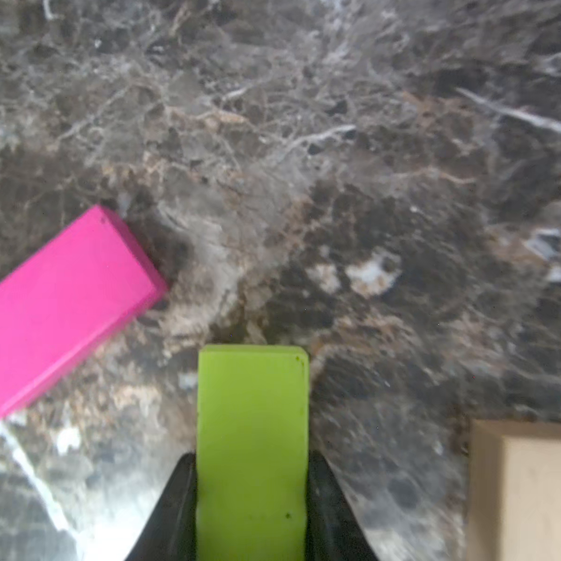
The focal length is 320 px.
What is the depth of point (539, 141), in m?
0.101
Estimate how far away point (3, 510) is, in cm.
10.3
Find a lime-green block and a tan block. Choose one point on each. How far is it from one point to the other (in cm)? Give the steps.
Lime-green block: at (253, 378), depth ≈ 8.3 cm
Tan block: at (543, 470), depth ≈ 8.5 cm
Offset in the image plane ≈ 8.2 cm
Depth offset = 8.5 − 8.3 = 0.2 cm
Total distance = √(offset in the image plane² + depth offset²) = √(8.2² + 0.2²) = 8.2 cm
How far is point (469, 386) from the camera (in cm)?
9.9
